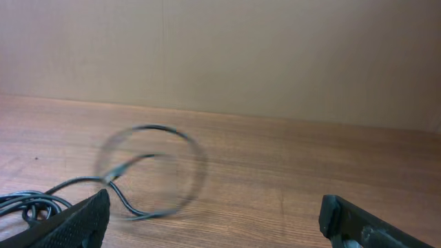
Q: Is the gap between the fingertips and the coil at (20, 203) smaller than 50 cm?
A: yep
